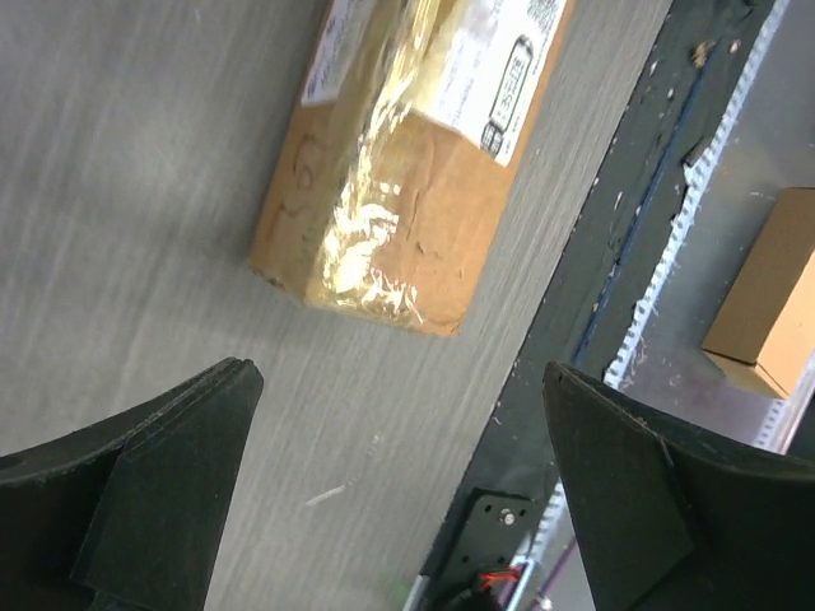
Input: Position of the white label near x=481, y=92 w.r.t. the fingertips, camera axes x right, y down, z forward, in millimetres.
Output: (30, -96, 31)
